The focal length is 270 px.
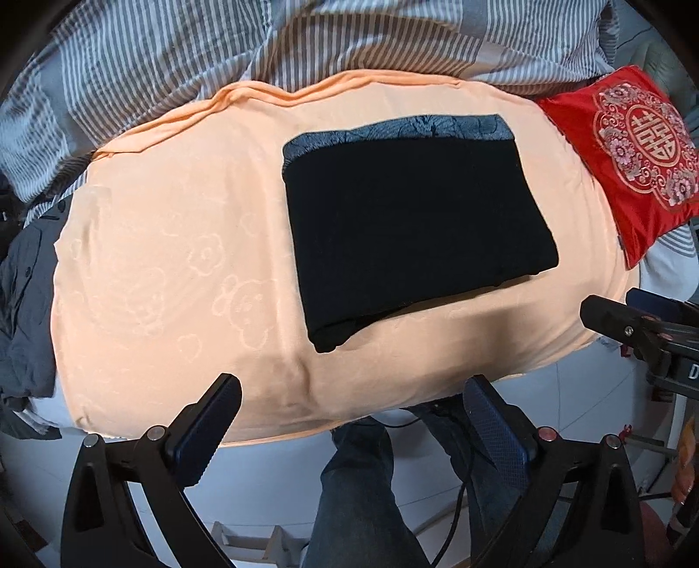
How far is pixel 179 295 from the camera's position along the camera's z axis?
0.261m

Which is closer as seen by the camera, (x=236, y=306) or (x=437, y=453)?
(x=236, y=306)

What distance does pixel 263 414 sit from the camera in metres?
0.269

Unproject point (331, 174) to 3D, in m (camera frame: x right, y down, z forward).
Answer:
(-0.016, -0.105, 0.218)

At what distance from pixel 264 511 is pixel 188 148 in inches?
39.41

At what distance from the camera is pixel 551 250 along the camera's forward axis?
226 mm

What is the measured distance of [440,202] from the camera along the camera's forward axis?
0.219 metres

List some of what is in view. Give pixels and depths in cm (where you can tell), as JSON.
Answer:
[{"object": "peach blanket", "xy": [174, 261], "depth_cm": 26.8}, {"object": "crumpled dark grey garment", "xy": [26, 314]}, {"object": "black pants", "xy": [414, 227], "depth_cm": 21.4}]

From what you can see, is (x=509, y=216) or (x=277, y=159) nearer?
(x=509, y=216)

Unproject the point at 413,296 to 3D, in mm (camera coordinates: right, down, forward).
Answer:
(51, 1, 210)

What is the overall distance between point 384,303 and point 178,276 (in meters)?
0.232

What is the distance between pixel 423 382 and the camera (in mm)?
285

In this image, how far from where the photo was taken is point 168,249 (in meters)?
0.270

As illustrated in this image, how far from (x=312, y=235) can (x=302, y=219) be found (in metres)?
0.018

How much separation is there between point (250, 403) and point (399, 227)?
232mm

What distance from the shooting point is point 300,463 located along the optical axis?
2.300 feet

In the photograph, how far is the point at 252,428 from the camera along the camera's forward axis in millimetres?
273
